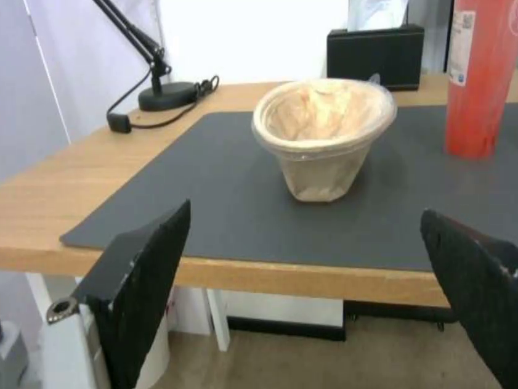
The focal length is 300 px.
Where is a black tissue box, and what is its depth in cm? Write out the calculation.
Location: (387, 53)
Endpoints: (327, 57), (421, 57)
Apparent span = 421 - 327 = 94 px
Physical span ≈ 19.0 cm
Depth = focal length * physical span / apparent span = 300 * 19.0 / 94 = 60.6 cm
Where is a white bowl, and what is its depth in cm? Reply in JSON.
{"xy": [319, 125], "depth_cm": 39.2}
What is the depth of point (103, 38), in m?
0.89
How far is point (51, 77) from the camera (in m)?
0.96
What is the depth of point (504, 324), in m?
0.08
